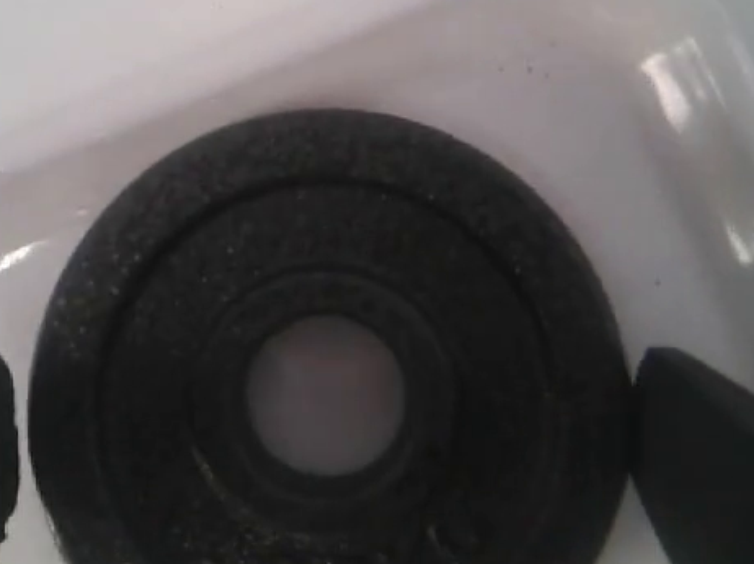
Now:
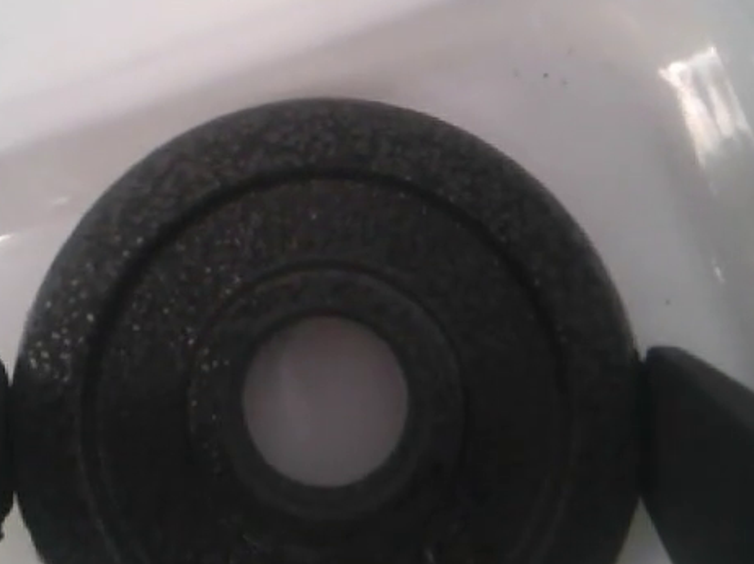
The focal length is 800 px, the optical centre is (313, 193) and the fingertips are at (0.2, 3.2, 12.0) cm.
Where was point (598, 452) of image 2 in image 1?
[591, 428]
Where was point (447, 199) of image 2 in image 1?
[428, 198]
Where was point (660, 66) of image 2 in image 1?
[641, 58]
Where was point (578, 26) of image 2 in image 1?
[559, 22]
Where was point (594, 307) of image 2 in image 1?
[575, 291]
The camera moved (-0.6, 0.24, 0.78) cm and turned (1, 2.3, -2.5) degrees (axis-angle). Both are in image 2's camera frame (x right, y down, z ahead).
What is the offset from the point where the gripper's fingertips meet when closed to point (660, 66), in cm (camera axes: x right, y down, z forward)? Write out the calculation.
Match in image 1: (641, 58)
Lens distortion: small
Corrected for the turn = (641, 58) rotated by (-1, -2.3, 2.5) degrees = (608, 88)
Disparity in x = 608 - 660 = -52 px
Pixels from centre = 608 - 313 = 295 px
Depth = (focal length * move right - pixels from centre * move ahead) / disparity = (800 * (-0.6) - 295 * 0.78) / (-52) = (-480 - 230.1) / (-52) = -710.1 / (-52) = 13.7 cm
Right of the camera = (x - centre x) * depth / focal length = (660 - 313) * 13.7 / 800 = 5.9 cm
Down from the camera = (y - centre y) * depth / focal length = (66 - 193) * 13.7 / 800 = -2.2 cm
From the fingertips = (right, down, depth) - fingertips = (5.9, -2.2, 13.7) - (0.2, 3.2, 12.0) = (5.7, -5.4, 1.7) cm
Would the fingertips close on that exact spot? no
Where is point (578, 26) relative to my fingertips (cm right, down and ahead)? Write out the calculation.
Match in image 1: (559, 22)
Lens distortion: small
Corrected for the turn = (559, 22) rotated by (-1, -2.3, 2.5) degrees = (530, 48)
Disparity in x = 530 - 578 = -48 px
Pixels from centre = 530 - 313 = 217 px
Depth = (focal length * move right - pixels from centre * move ahead) / disparity = (800 * (-0.6) - 217 * 0.78) / (-48) = (-480 - 169.26) / (-48) = -649.26 / (-48) = 13.5 cm
Right of the camera = (x - centre x) * depth / focal length = (578 - 313) * 13.5 / 800 = 4.5 cm
Down from the camera = (y - centre y) * depth / focal length = (26 - 193) * 13.5 / 800 = -2.8 cm
From the fingertips = (right, down, depth) - fingertips = (4.5, -2.8, 13.5) - (0.2, 3.2, 12.0) = (4.3, -6.0, 1.5) cm
Would the fingertips close on that exact spot? no
